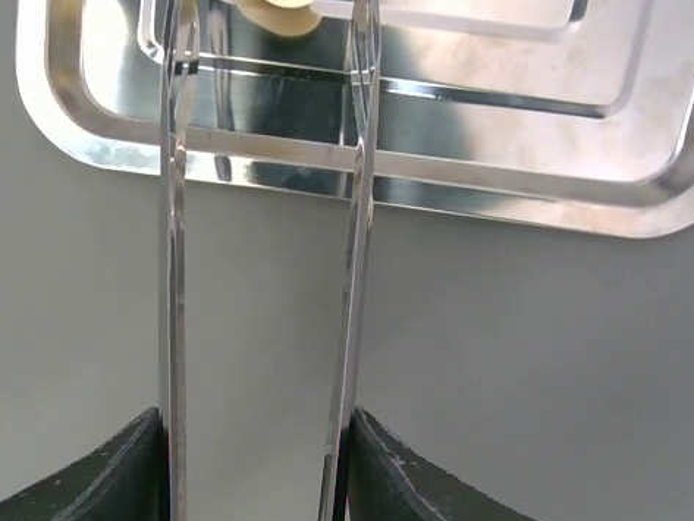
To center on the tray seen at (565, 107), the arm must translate right.
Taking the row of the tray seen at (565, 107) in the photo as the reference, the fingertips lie below it.
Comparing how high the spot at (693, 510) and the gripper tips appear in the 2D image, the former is lower.
